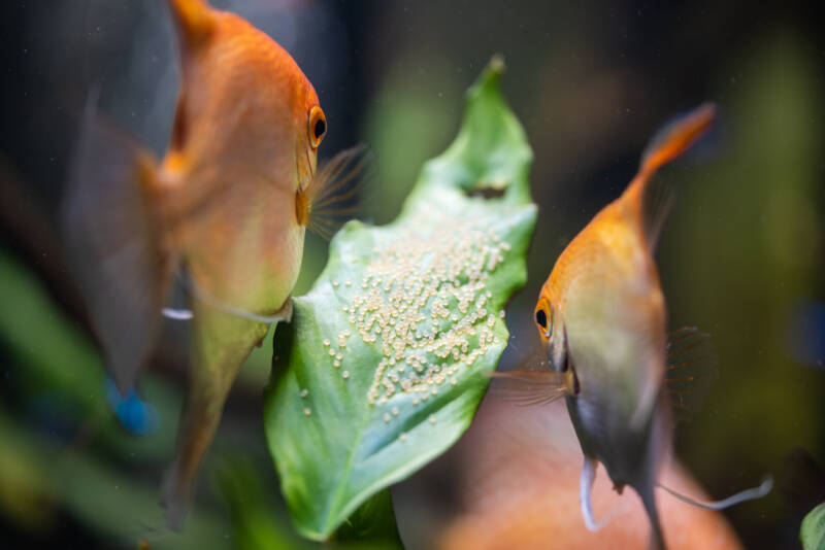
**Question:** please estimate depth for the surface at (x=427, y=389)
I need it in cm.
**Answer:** Around 12.1 centimetres.

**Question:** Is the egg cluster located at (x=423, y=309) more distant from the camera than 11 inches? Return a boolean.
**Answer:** false

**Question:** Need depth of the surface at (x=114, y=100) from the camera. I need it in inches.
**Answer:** Close to 5.7 inches.

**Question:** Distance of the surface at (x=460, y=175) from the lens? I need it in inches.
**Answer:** 6.9 inches, roughly.

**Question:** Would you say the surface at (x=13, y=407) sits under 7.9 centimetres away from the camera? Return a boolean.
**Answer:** false

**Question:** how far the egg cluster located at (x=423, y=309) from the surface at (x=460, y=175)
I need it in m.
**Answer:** Estimated: 0.053 metres.

